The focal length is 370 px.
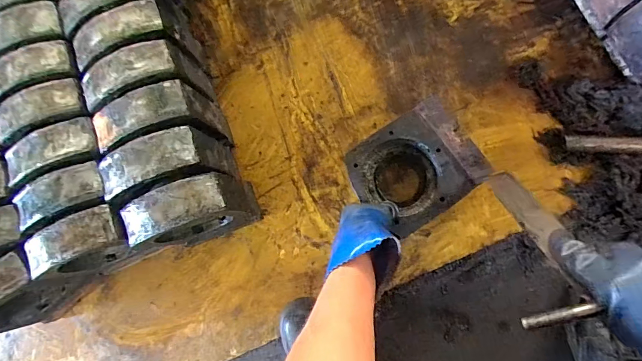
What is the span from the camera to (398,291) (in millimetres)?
599

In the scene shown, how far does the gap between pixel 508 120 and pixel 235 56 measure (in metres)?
0.49

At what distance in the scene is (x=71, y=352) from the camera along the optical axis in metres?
0.63

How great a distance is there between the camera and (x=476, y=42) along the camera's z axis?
62.0 cm

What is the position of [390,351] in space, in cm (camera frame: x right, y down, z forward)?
(11.1, 27.3, 58.9)

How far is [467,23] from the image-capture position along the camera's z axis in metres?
0.62

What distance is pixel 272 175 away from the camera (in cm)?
65.8

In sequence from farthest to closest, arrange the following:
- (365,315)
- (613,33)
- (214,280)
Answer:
(214,280)
(613,33)
(365,315)

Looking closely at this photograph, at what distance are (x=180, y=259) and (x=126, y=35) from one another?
0.37 meters

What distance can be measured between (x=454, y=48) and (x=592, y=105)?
22.8cm

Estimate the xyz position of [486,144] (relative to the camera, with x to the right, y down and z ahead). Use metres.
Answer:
(0.271, -0.058, 0.603)

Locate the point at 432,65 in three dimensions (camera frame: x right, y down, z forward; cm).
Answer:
(19.0, -19.7, 63.1)

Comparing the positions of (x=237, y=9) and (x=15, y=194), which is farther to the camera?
(x=237, y=9)

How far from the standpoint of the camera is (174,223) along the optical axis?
48.7 centimetres

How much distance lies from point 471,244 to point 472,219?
0.129ft

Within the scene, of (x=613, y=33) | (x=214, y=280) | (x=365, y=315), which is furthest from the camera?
(x=214, y=280)

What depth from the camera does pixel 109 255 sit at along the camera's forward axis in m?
0.60

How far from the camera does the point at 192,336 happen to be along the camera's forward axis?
63.0cm

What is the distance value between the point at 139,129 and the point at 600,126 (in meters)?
0.69

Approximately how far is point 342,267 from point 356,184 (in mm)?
187

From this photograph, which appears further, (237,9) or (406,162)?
(237,9)

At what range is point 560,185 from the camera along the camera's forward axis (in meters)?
0.58

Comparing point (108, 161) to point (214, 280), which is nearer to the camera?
point (108, 161)
